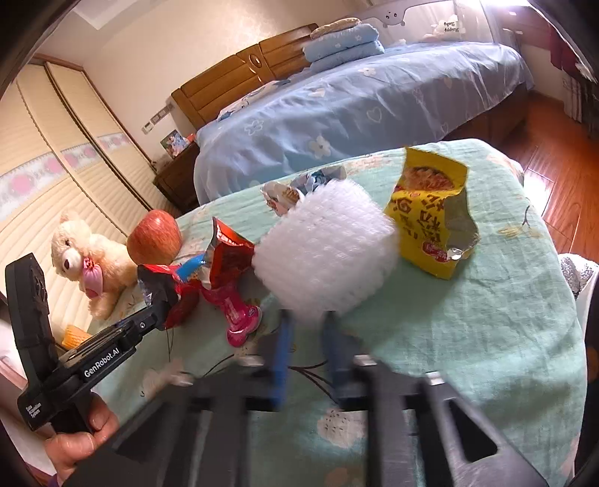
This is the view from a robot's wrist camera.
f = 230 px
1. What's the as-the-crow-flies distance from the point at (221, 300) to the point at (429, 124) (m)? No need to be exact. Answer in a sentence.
I get 0.59 meters.
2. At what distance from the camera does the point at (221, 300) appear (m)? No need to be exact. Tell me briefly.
Estimated at 0.18 meters.
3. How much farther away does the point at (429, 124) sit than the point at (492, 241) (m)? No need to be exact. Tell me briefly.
by 0.34 meters
